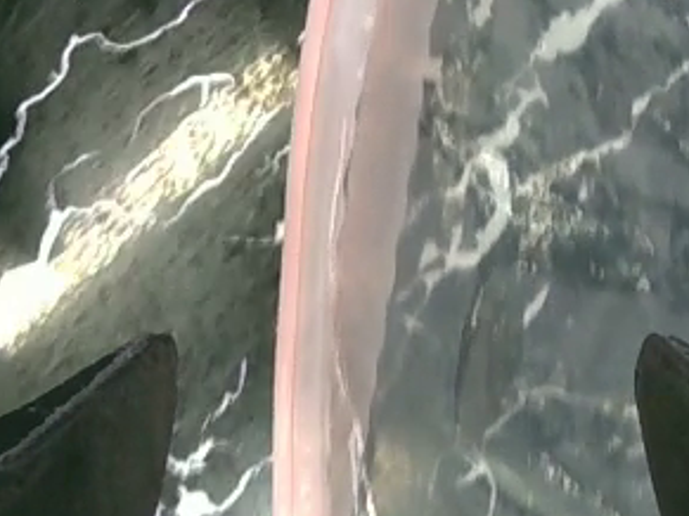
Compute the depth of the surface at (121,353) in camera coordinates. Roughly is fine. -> 14 cm
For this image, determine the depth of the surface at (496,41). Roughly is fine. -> 21 cm
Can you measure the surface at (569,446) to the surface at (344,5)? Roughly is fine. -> 11 cm
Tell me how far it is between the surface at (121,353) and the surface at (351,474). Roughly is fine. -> 9 cm
